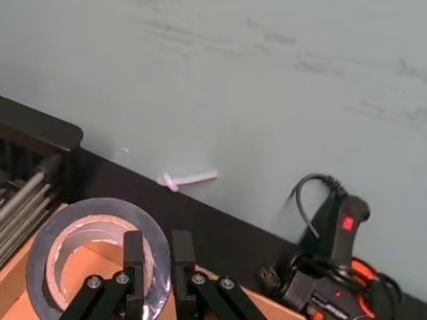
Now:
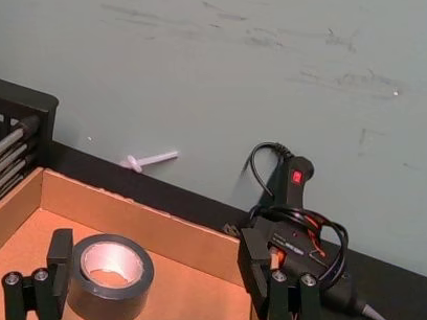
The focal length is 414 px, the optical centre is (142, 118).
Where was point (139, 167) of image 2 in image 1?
[175, 186]
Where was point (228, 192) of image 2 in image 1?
[272, 219]
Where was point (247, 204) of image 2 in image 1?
[289, 234]
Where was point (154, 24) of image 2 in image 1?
[189, 41]
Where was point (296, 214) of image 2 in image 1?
[342, 272]
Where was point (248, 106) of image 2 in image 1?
[296, 135]
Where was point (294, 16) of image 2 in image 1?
[356, 40]
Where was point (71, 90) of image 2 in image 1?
[104, 103]
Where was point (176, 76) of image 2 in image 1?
[214, 98]
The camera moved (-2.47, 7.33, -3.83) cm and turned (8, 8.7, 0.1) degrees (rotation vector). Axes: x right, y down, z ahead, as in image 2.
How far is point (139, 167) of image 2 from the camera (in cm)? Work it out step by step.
Match in image 1: (175, 186)
Lens distortion: small
With the camera's turn undone = (175, 186) rotated by (-8, -8.7, -0.1) degrees = (112, 247)
Disparity in y = 247 - 167 = 80 px
Pixels from centre = 247 - 118 = 129 px
Depth = (focal length × move down - pixels from centre × move ahead) / disparity = (414 × 7.33 - 129 × (-3.83)) / 80 = (3034.62 - (-494.07)) / 80 = 3528.69 / 80 = 44.1 cm
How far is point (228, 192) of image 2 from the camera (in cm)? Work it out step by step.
Match in image 1: (272, 219)
Lens distortion: small
With the camera's turn undone = (272, 219) rotated by (-8, -8.7, -0.1) degrees = (210, 278)
Disparity in y = 278 - 192 = 86 px
Pixels from centre = 278 - 118 = 160 px
Depth = (focal length × move down - pixels from centre × move ahead) / disparity = (414 × 7.33 - 160 × (-3.83)) / 86 = (3034.62 - (-612.8)) / 86 = 3647.42 / 86 = 42.4 cm
